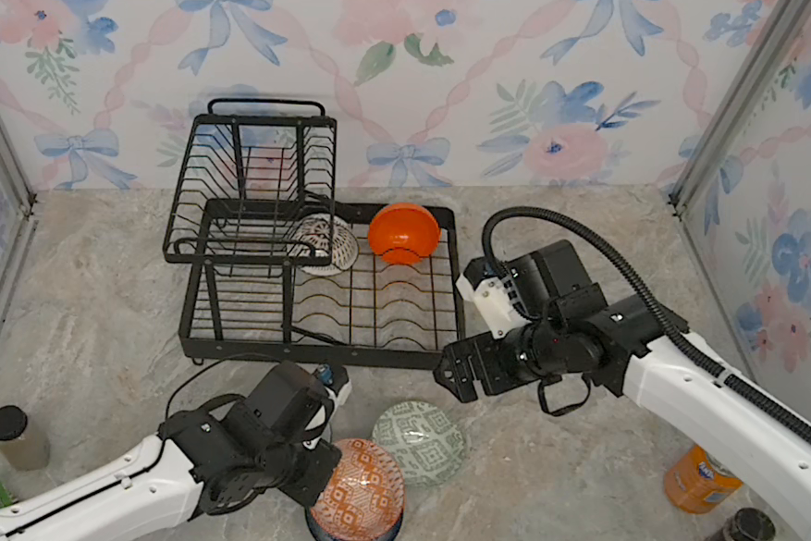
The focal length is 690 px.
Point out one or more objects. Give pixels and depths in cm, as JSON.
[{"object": "black lid jar", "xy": [9, 428], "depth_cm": 84.4}]
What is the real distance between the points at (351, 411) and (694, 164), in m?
0.751
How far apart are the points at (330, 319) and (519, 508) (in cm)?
36.8
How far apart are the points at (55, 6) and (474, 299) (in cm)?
71.8
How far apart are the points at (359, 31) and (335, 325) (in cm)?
44.0
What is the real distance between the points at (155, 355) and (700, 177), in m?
0.963
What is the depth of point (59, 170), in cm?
122.8
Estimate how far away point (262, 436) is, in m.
0.628
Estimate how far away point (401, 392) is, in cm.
98.8
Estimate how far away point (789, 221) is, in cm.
100.8
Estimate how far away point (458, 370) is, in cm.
74.4
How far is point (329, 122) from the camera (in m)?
0.980
